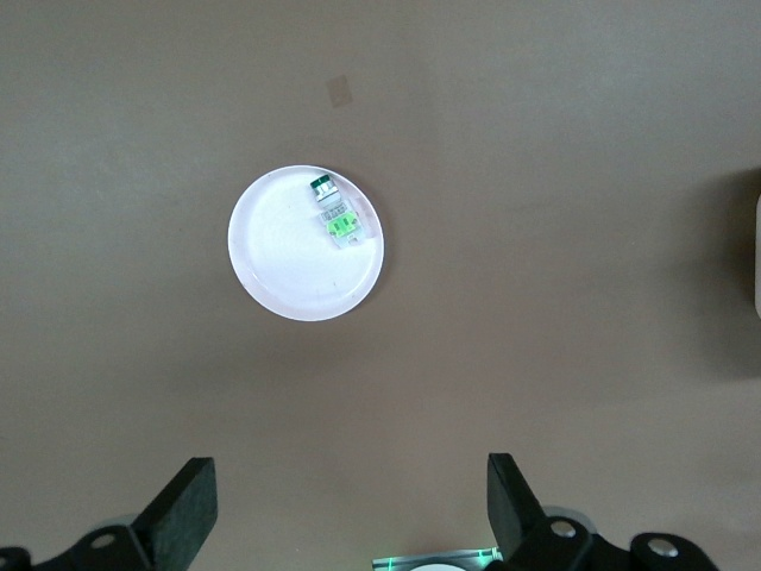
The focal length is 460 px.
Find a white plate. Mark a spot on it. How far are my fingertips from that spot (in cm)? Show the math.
Where the fingertips would meet: pixel (355, 464), depth ~ 16.4 cm
White plate: pixel (289, 264), depth ~ 56.1 cm
Forward = object depth - fingertip depth = 56.1 - 16.4 = 39.7 cm
Right of the fingertips ~ -10.5 cm
Down from the fingertips ~ -9.4 cm
Total distance = sqrt(forward**2 + right**2 + down**2) = sqrt(39.7**2 + (-10.5)**2 + (-9.4)**2) = 42.1 cm
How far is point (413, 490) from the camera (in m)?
0.64
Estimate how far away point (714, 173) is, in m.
0.51
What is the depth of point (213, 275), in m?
0.57
